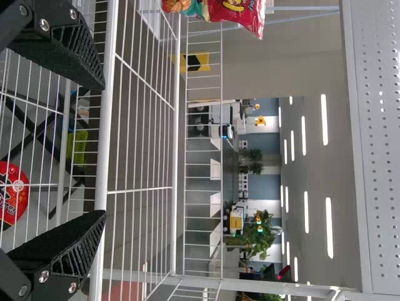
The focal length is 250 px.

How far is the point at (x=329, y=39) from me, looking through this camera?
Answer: 1.457 m
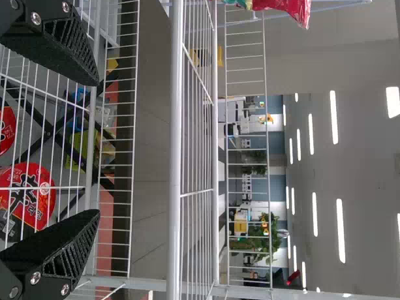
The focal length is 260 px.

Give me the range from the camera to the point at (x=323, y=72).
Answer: 1.744 m
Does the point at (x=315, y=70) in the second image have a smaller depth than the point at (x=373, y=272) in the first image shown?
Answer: no
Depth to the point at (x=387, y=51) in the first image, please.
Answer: 0.464 m
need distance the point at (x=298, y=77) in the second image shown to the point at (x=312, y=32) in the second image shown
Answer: 0.382 m
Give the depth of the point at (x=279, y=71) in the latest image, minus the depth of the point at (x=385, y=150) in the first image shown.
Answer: 1.277 m
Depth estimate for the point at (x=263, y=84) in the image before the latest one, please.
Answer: 1.913 m
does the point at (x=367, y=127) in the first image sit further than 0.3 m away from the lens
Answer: yes
